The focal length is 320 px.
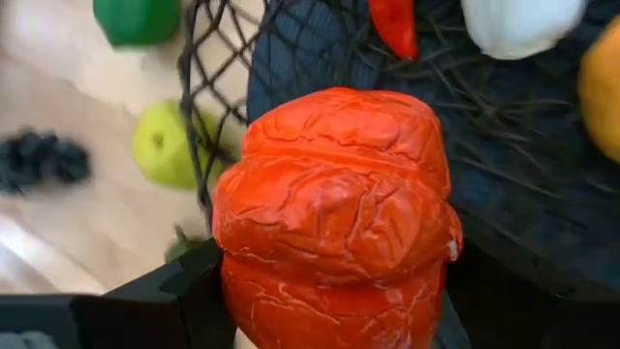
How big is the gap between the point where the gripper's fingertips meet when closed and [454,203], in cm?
12.8

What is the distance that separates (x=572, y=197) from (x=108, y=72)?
439 mm

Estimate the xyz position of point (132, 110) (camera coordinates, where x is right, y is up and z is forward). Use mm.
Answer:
(-193, 71, 335)

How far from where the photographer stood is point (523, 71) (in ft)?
0.631

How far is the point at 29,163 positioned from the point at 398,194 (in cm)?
42.7

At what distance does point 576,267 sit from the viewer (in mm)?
176

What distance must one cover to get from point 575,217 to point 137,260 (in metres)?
0.374

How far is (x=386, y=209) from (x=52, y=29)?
0.510 m

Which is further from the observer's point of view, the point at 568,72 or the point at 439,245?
the point at 568,72

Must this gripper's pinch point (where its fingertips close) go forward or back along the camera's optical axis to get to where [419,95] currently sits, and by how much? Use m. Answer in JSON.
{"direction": "forward", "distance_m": 0.107}

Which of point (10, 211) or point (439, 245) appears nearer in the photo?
point (439, 245)

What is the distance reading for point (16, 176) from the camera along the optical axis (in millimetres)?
343

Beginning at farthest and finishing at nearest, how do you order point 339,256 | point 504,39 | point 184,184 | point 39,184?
point 39,184 → point 184,184 → point 504,39 → point 339,256

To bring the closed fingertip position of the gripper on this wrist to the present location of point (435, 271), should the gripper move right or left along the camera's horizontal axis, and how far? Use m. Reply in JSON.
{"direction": "right", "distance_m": 0.018}

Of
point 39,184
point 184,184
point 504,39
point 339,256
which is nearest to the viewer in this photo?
point 339,256

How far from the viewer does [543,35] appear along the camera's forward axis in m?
0.158

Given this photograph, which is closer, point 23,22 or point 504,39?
point 504,39

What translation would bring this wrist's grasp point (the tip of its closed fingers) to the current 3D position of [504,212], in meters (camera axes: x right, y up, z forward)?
(0.110, -0.004, 0.085)

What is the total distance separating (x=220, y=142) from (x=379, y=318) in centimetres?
24.4

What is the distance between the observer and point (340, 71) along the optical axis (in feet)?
0.782

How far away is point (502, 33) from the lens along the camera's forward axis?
0.541 feet

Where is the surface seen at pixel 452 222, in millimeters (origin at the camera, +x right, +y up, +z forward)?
(35, -11, 78)

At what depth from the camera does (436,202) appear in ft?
0.232

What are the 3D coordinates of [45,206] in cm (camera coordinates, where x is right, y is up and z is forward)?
(-33.5, -3.7, 39.0)

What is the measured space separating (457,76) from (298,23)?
0.133m

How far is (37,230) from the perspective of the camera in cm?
39.5

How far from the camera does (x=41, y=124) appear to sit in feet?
1.304
